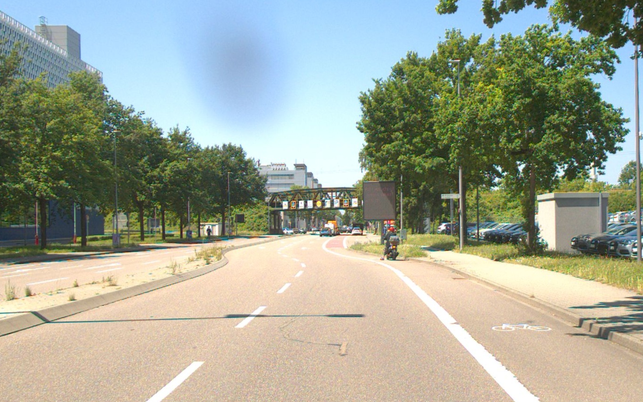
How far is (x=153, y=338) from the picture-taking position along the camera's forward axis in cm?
1056

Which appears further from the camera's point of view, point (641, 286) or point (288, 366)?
point (641, 286)

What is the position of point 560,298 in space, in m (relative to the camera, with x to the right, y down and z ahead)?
(4.70, 1.83, 14.56)

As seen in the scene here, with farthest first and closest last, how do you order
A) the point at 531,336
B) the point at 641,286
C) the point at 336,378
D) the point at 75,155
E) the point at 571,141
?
the point at 75,155
the point at 571,141
the point at 641,286
the point at 531,336
the point at 336,378

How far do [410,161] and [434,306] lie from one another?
31.7 metres

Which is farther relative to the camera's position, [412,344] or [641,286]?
[641,286]

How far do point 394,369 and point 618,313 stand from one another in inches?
210

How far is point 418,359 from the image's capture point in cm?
877

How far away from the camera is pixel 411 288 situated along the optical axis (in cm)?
1874

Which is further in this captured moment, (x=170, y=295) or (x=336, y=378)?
(x=170, y=295)

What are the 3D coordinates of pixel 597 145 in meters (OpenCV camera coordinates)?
(10.40, -2.00, 27.89)

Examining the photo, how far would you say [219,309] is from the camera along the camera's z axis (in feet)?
46.9

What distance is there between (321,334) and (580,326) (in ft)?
13.3

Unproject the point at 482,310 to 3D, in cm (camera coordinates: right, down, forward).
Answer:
(298, 192, 1377)

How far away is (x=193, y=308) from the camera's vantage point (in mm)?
14581

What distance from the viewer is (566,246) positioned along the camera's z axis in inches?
1372

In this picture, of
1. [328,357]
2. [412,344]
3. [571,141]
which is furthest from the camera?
[571,141]

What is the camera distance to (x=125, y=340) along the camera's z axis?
405 inches

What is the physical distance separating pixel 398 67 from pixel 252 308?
135 feet

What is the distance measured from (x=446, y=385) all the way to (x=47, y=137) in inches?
2352

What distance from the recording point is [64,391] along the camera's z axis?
283 inches

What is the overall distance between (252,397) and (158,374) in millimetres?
1442

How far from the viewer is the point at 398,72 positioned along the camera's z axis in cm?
5337
